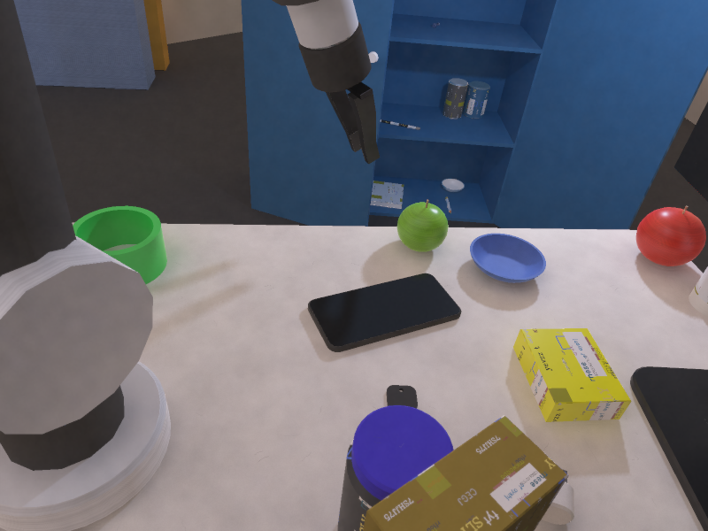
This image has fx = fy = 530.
From the camera, how far is the spot at pixel 104,376?
1. 71.4 centimetres
2. 32.8 centimetres
3. 15.1 centimetres
2. 32.8 centimetres
camera to the box at 570,375 distance pls
1. 102.2 centimetres
2. 22.4 centimetres
3. 218.2 centimetres
4. 47.9 centimetres
4. 47.9 centimetres
Estimate the extra distance from the camera to the bowl at 507,257 compared with the spot at pixel 206,303.
1. 9.8 centimetres
2. 17.7 centimetres
3. 5.4 centimetres
4. 32.1 centimetres
1. 9.8 centimetres
